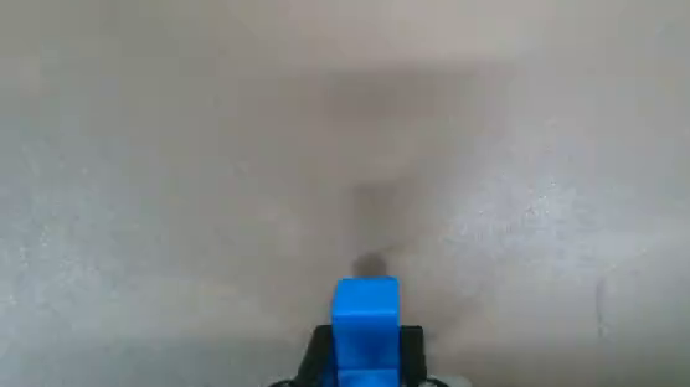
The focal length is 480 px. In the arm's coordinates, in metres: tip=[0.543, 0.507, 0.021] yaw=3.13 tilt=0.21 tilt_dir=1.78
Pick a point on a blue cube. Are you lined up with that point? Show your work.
Blue cube: at (366, 313)
Going straight down, the gripper lands at: (372, 346)
Offset right in the picture ≈ 0.000 m
Offset up in the picture ≈ 0.024 m
Picture right, in the arm's axes = (cos(yaw), sin(yaw)) = (cos(3.13), sin(3.13)) = (-1.000, 0.012)
Picture up, in the arm's axes = (-sin(yaw), cos(yaw)) = (-0.012, -1.000)
Move = offset right × picture right + offset up × picture up = 0.000 × (-1.000, 0.012) + 0.024 × (-0.012, -1.000) = (0.000, -0.024) m
Target = tip + move = (0.543, 0.507) + (0.000, -0.024) = (0.543, 0.483) m
Length of the move = √(0.000² + (-0.024)²) = 0.024 m
Lined up (within 0.02 m)? 0.024 ≥ 0.02, so no
